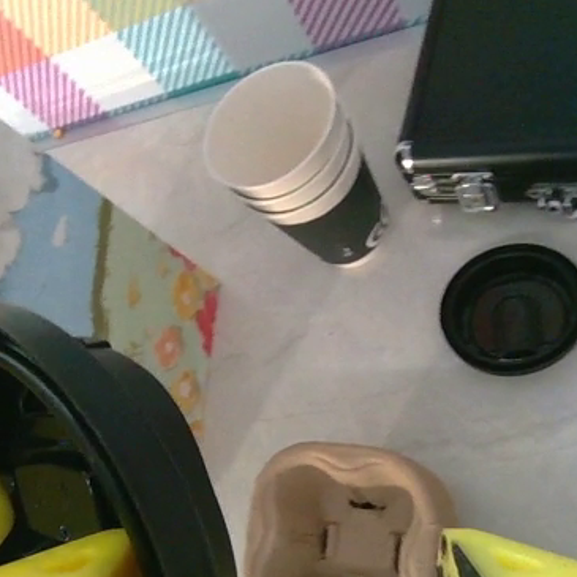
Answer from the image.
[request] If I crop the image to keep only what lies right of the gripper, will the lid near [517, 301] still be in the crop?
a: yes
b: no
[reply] a
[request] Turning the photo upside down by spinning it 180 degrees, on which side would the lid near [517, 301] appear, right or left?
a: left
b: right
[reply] a
